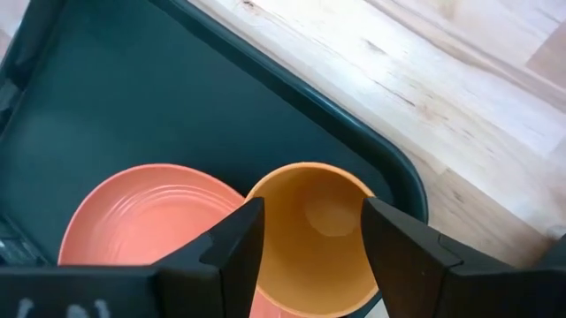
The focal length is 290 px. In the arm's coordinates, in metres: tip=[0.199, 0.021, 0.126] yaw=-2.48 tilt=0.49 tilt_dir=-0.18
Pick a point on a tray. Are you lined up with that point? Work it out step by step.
Tray: at (136, 87)
Where the gripper would land: (355, 185)
Offset right in the picture ≈ -0.224 m
Offset up in the picture ≈ 0.097 m
Picture right, in the arm's axes = (cos(yaw), sin(yaw)) = (cos(-2.48), sin(-2.48)) = (-0.789, -0.614)
Picture up, in the arm's axes = (-sin(yaw), cos(yaw)) = (0.614, -0.789)
Move = offset right × picture right + offset up × picture up = -0.224 × (-0.789, -0.614) + 0.097 × (0.614, -0.789) = (0.236, 0.061) m
Goal = tip + move = (0.199, 0.021) + (0.236, 0.061) = (0.435, 0.082) m
Distance to move = √(0.236² + 0.061²) = 0.244 m
Lined up (within 0.02 m)? 0.244 ≥ 0.02, so no
